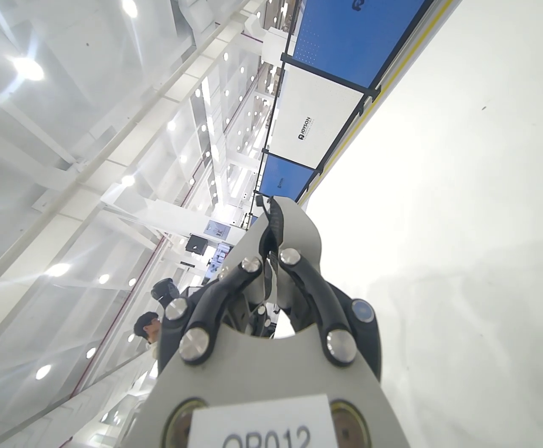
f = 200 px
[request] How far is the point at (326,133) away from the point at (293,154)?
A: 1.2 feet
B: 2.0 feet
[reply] B
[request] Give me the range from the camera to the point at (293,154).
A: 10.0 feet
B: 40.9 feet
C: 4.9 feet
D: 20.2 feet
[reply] A
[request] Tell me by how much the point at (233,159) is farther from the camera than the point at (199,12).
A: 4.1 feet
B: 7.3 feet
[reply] B
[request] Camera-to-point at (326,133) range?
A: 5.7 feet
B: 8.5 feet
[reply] B
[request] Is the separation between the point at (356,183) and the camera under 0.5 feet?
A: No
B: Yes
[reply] A
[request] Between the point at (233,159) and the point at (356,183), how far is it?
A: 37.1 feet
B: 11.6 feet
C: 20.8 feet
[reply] C
